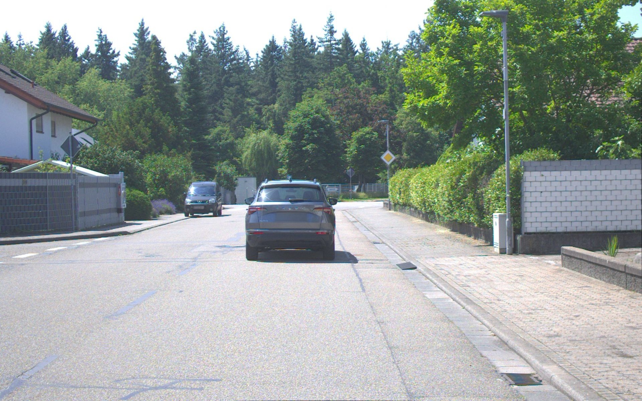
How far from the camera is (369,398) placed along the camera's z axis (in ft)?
26.7

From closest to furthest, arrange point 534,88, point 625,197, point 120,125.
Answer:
point 625,197 < point 534,88 < point 120,125

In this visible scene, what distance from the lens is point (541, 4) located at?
25382 millimetres

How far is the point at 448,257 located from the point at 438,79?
20.7 feet

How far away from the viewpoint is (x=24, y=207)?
35048 mm

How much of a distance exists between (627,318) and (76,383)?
20.1 ft

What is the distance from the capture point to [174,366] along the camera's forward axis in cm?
940

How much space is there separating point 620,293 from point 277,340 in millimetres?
5487

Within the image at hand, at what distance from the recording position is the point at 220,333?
11476 mm

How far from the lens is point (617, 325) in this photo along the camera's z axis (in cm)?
1162

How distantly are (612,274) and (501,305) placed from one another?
10.0 feet

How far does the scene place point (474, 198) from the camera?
90.2 feet

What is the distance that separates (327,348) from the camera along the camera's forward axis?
10.4 metres

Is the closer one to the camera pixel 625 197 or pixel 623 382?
pixel 623 382

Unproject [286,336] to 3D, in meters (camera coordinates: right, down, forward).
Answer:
(-0.32, 1.36, 11.22)

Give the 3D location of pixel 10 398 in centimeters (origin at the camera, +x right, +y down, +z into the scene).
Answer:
(-219, 142, 811)

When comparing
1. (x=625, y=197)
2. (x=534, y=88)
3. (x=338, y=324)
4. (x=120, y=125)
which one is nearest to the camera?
(x=338, y=324)

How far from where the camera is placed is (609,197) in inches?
893

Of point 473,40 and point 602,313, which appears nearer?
point 602,313

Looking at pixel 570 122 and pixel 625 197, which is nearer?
pixel 625 197

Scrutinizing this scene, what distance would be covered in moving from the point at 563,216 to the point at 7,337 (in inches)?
548

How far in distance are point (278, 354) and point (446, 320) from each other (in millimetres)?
2904

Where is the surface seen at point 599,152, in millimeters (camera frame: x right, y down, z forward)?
(6124, -952, 24994)
